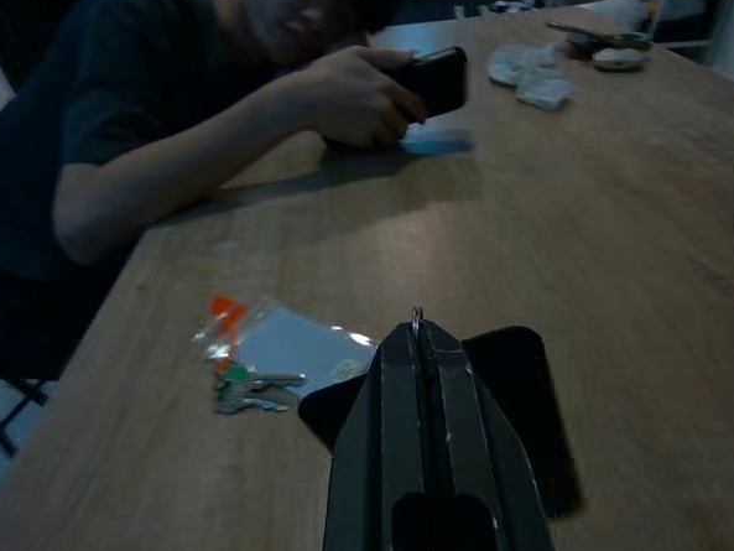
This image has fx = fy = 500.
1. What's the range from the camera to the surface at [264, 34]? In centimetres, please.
66.8
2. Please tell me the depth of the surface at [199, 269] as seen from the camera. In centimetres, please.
41.9
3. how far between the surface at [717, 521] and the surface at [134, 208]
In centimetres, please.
49.0
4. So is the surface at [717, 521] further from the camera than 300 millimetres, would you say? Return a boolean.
false
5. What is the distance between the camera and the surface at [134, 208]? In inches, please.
18.8
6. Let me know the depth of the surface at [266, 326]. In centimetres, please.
35.2
